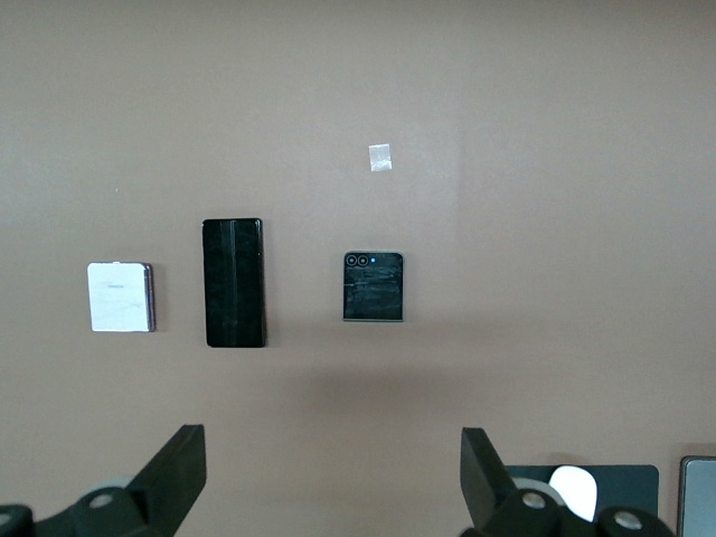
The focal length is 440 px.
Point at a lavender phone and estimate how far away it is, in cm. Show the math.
Pixel: (120, 297)
Edge pixels: (119, 262), (122, 333)
Size in pixels = sqrt((122 - 119)**2 + (333 - 262)**2) = 71 px
Physical size ~ 8.7 cm
Depth = focal length * physical size / size in pixels = 440 * 8.7 / 71 = 53.9 cm
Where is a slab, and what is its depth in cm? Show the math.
Pixel: (234, 282)
Edge pixels: (231, 219), (237, 347)
Size in pixels = sqrt((237 - 231)**2 + (347 - 219)**2) = 128 px
Physical size ~ 15.6 cm
Depth = focal length * physical size / size in pixels = 440 * 15.6 / 128 = 53.6 cm
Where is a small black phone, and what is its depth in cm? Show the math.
Pixel: (373, 288)
Edge pixels: (373, 252), (373, 321)
Size in pixels = 321 - 252 = 69 px
Physical size ~ 8.3 cm
Depth = focal length * physical size / size in pixels = 440 * 8.3 / 69 = 52.9 cm
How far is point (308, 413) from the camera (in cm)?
54.3
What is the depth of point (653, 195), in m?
0.495
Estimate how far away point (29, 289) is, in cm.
54.8
